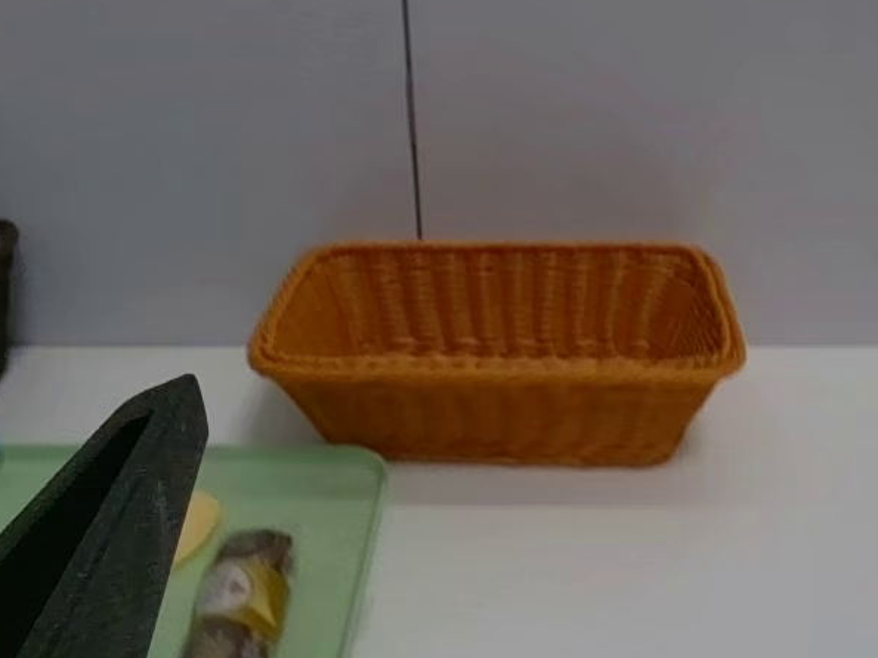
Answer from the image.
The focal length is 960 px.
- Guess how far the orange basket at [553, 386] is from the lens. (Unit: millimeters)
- About 540 mm
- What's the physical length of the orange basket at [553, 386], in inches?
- About 11.2 in
